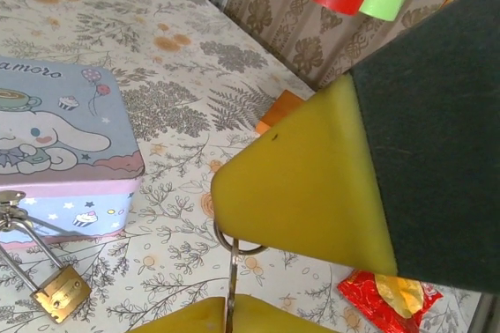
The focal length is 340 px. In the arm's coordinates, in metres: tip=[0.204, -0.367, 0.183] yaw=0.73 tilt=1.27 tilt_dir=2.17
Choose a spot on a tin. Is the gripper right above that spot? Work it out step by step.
Tin: pixel (24, 142)
Where the gripper would land: (227, 312)
Offset right in the picture ≈ -0.104 m
Offset up in the picture ≈ 0.133 m
Picture right, in the arm's axes = (cos(yaw), sin(yaw)) = (cos(0.73), sin(0.73)) = (0.745, 0.667)
Picture up, in the arm's axes = (-sin(yaw), cos(yaw)) = (-0.667, 0.745)
Move = offset right × picture right + offset up × picture up = -0.104 × (0.745, 0.667) + 0.133 × (-0.667, 0.745) = (-0.166, 0.030) m
Goal = tip + move = (0.204, -0.367) + (-0.166, 0.030) = (0.038, -0.337) m
Distance to move = √((-0.166)² + 0.030²) = 0.169 m
Lined up (within 0.02 m)? 0.169 ≥ 0.02, so no
